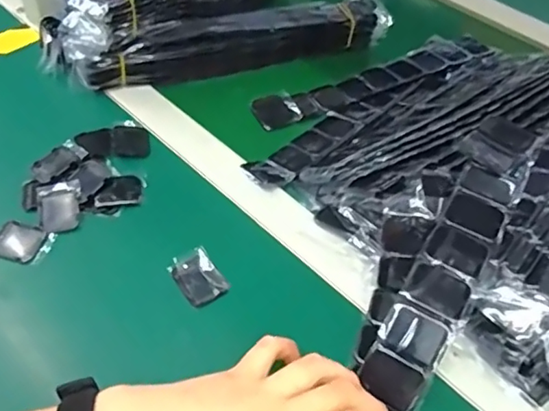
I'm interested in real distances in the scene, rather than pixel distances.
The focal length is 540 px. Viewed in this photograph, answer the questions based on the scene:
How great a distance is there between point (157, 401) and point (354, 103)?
1.228ft

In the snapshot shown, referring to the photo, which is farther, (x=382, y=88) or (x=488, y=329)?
(x=382, y=88)

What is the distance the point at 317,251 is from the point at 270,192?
7.3cm

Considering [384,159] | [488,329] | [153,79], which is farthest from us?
[153,79]

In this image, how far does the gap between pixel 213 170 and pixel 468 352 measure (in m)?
0.25

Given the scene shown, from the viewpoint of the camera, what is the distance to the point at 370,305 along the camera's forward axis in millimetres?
411

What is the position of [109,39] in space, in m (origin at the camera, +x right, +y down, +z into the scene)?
(-0.155, -0.156, 0.498)

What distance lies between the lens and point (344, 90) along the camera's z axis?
0.58 m

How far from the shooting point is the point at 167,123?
0.53 m

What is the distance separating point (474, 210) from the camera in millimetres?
398

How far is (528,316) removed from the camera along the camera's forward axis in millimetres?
369

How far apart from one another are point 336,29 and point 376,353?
1.267ft

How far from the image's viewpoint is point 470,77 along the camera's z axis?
0.60m

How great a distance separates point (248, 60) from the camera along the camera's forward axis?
1.950 ft

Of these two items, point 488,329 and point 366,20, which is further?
point 366,20

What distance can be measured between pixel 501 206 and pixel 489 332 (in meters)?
0.09

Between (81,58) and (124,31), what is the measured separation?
49 mm

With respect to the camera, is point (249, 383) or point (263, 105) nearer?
point (249, 383)

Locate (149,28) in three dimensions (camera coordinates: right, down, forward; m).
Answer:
(-0.127, -0.180, 0.538)

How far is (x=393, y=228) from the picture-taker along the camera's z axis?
1.362ft

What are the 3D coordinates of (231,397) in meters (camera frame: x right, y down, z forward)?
(-0.025, 0.111, 0.314)

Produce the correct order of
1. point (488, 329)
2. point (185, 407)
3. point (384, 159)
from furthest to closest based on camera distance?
1. point (384, 159)
2. point (488, 329)
3. point (185, 407)

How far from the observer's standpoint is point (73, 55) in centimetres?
51.7
